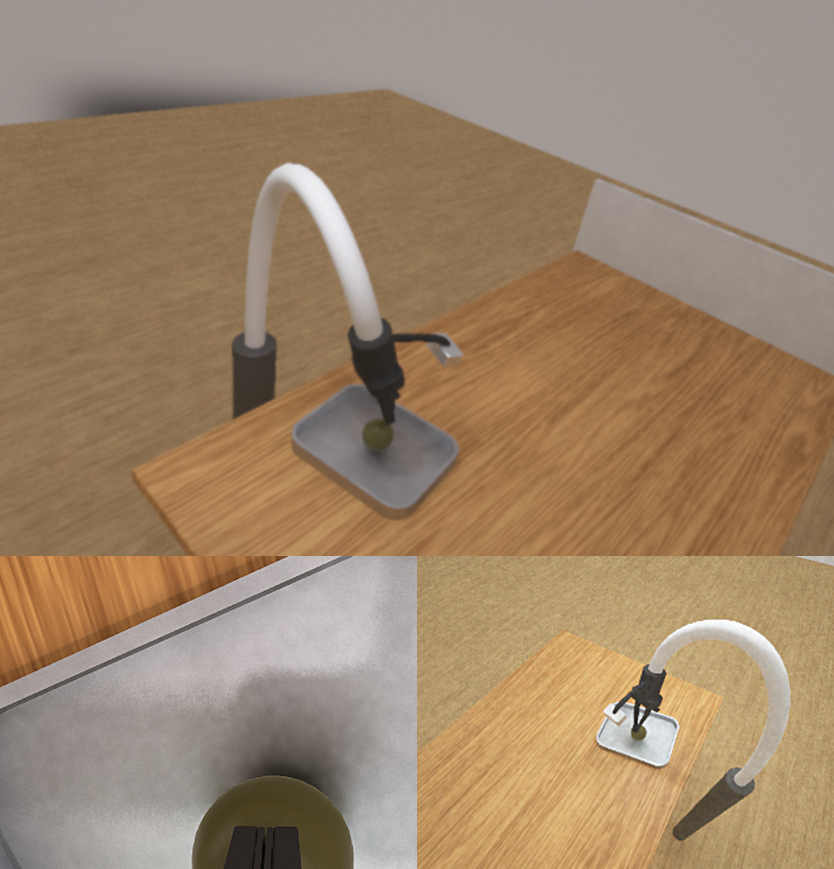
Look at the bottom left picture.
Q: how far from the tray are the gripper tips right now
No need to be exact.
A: About 7 centimetres.
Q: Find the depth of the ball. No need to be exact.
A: About 16 centimetres.
